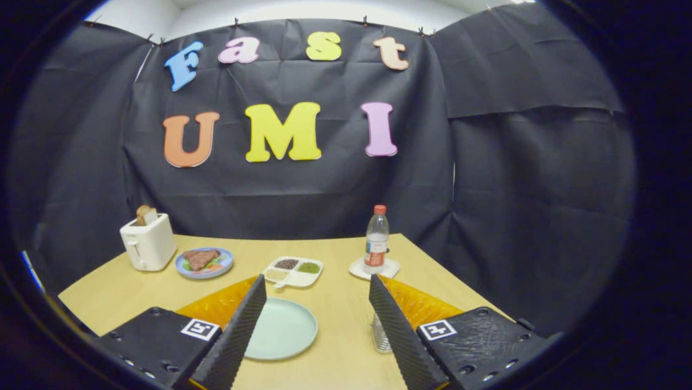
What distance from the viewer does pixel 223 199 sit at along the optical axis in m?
0.881

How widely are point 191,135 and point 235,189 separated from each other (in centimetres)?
39.2

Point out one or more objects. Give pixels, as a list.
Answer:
- bench (345, 366)

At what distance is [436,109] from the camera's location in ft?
3.258

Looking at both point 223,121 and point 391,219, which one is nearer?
point 223,121

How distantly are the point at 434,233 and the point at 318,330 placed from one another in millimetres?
958

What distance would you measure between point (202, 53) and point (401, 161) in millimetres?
1340

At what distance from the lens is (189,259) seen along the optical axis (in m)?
0.490

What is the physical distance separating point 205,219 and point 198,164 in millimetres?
308

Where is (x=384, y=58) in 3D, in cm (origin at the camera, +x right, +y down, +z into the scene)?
(24.5, -88.2, 94.9)

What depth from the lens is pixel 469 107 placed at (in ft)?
2.795

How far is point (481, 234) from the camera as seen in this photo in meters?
0.864

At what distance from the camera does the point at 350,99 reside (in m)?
0.978

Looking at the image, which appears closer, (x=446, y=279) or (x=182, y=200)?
(x=446, y=279)

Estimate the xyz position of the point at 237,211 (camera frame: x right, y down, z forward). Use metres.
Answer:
(-0.510, 0.092, 0.906)

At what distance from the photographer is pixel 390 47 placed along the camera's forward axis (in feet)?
3.087

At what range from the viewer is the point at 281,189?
95.8cm

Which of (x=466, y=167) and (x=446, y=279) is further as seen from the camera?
(x=466, y=167)
